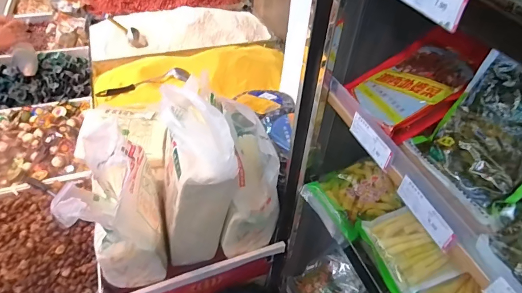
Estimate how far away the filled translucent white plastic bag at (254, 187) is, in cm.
91.0
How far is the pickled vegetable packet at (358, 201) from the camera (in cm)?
71.2
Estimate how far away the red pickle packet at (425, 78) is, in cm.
56.3
